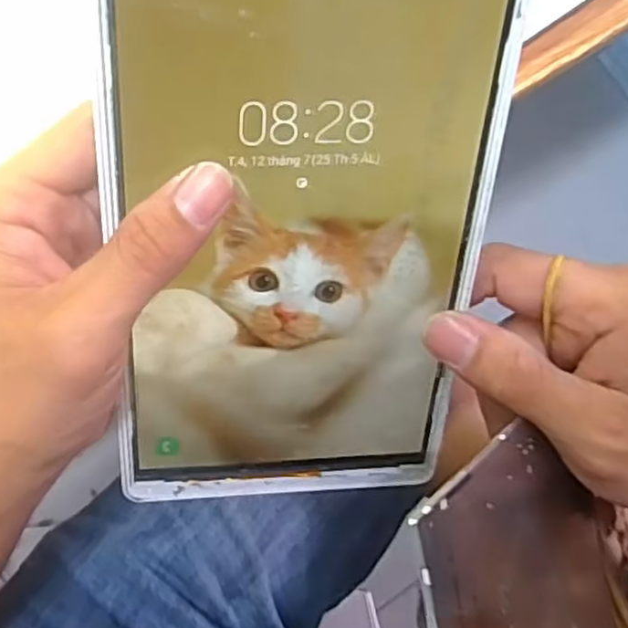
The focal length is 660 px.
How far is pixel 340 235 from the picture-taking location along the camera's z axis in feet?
0.69

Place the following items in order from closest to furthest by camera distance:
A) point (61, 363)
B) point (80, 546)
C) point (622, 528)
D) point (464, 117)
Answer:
point (61, 363) < point (464, 117) < point (622, 528) < point (80, 546)

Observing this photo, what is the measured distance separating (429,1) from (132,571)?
0.34 meters

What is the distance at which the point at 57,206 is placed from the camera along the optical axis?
7.14 inches

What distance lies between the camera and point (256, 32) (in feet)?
0.56

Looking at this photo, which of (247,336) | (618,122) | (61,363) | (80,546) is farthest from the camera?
(618,122)

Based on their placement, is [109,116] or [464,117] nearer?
[109,116]

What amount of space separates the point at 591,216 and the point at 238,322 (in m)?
0.97

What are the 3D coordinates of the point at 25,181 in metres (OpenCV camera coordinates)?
(-0.080, -0.037, 0.171)

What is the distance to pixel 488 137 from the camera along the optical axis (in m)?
0.21

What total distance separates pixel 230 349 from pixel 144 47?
0.10 m

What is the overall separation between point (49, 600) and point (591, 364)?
12.67 inches

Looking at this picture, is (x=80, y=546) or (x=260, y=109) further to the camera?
(x=80, y=546)

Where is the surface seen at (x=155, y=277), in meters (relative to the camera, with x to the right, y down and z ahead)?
(-0.044, -0.010, 0.178)

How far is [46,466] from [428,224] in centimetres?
14.1

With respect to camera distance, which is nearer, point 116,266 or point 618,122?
point 116,266

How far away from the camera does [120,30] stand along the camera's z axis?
16.3cm

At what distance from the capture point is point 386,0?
0.18 metres

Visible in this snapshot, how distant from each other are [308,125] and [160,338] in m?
0.08

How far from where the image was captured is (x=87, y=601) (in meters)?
0.38

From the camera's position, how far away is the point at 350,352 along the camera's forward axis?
0.23 m

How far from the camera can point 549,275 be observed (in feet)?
0.74

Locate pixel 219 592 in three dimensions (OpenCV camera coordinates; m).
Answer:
(-0.057, 0.159, 0.391)
